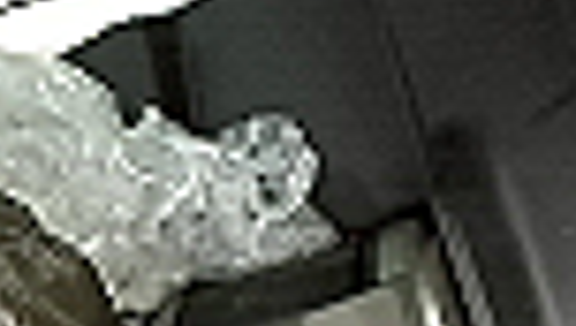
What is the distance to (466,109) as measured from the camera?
1.380ft

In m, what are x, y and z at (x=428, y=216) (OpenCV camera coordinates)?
(0.084, 0.032, 0.411)

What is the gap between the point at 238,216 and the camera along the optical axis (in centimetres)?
41.6

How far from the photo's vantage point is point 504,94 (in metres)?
0.412

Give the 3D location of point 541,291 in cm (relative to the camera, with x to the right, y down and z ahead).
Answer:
(14.6, 7.4, 38.7)

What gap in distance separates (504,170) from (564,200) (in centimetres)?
3.8

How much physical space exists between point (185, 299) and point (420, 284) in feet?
0.483

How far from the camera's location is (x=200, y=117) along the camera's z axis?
0.544 m

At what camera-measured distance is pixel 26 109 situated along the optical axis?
385 mm

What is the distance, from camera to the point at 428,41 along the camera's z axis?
43.7 cm

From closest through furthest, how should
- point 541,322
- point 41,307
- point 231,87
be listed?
point 41,307
point 541,322
point 231,87

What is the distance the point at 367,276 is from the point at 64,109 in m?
0.193

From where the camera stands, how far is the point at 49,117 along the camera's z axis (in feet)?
1.258

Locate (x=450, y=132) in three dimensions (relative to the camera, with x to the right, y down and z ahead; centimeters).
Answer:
(10.0, -1.8, 42.3)

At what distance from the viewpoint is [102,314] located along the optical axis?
0.343m

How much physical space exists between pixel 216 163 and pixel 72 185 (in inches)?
3.44

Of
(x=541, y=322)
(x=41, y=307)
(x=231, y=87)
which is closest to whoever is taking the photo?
(x=41, y=307)

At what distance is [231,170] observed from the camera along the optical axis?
1.377 ft

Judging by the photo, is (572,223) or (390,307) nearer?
(390,307)

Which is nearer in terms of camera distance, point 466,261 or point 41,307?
point 41,307

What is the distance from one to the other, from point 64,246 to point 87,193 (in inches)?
1.52

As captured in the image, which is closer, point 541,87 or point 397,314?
point 397,314

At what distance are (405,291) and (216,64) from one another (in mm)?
265
